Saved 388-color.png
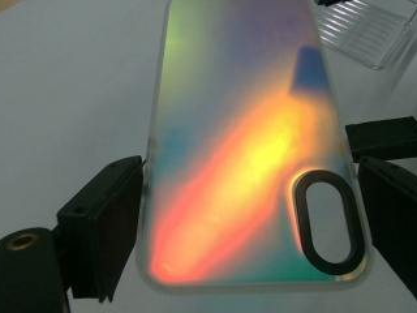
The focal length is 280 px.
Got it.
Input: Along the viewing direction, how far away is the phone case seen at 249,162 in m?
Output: 0.087 meters.
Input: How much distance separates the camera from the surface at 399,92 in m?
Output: 0.260 meters.
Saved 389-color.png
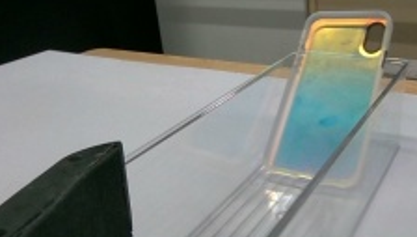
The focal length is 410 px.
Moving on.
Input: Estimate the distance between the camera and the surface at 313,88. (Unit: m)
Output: 0.312 meters.
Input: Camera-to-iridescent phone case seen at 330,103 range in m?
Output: 0.300 meters.
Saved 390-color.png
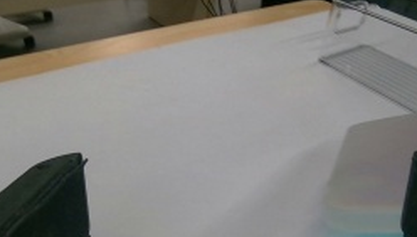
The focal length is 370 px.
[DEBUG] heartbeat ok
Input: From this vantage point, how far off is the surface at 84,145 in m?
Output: 0.287 meters.
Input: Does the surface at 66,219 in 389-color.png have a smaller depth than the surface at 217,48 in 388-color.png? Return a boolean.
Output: True
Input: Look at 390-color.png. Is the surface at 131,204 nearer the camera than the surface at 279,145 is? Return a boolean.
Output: True
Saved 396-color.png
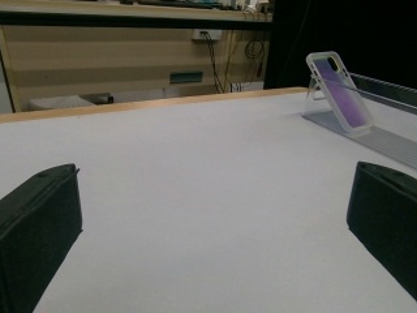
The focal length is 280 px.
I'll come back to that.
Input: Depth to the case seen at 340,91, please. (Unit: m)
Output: 0.472 meters.
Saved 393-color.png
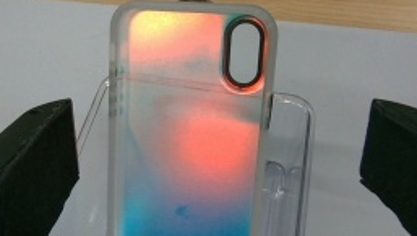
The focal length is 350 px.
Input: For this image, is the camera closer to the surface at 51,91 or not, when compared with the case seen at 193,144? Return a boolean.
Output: False
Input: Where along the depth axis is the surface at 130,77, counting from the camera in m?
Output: 0.161 meters.
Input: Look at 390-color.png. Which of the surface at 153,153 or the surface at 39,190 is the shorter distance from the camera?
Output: The surface at 39,190.
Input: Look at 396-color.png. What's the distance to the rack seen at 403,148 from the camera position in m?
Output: 0.427 meters.
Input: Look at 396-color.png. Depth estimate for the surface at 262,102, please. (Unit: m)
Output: 0.564 meters.
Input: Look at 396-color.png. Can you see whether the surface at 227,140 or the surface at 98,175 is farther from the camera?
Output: The surface at 227,140.
